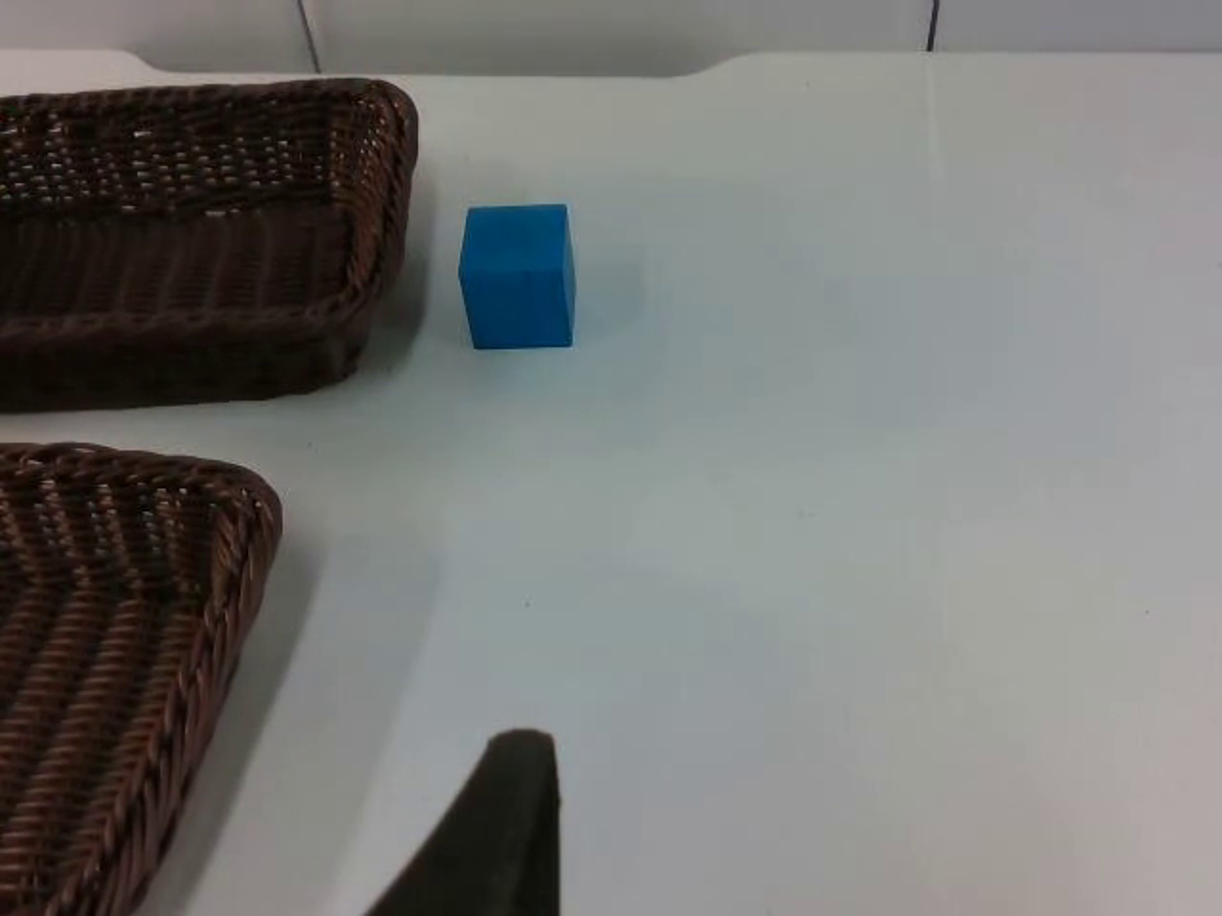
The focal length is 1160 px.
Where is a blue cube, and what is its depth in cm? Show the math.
Location: (514, 277)
Opposite edges: (516, 207), (516, 348)
Size in the image = 348 - 207 = 141 px
Real size ≈ 6.7 cm
Depth = focal length * real size / size in the image = 1160 * 6.7 / 141 = 55.1 cm
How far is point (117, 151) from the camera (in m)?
0.620
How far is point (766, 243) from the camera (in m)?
0.614
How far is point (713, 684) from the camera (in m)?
0.443
